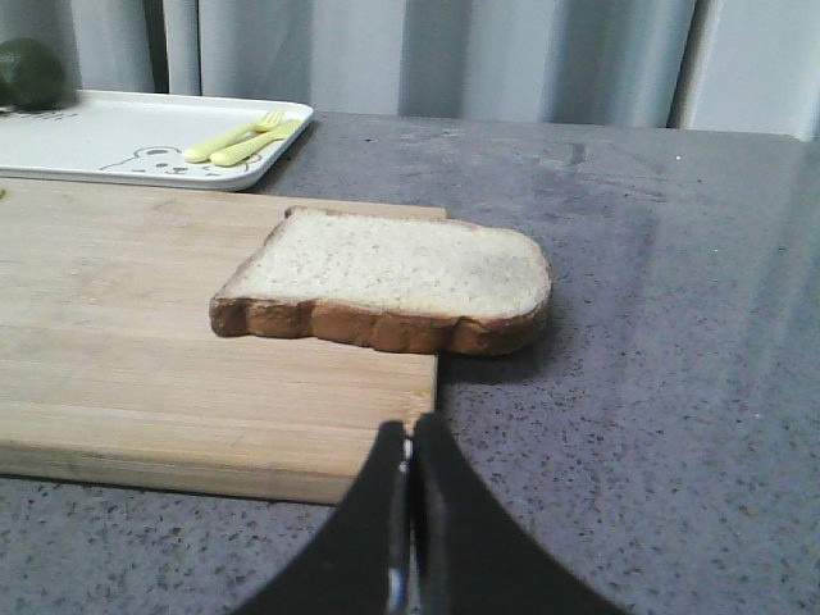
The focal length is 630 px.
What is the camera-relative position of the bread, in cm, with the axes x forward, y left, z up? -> [26.9, 0.5, 0.3]
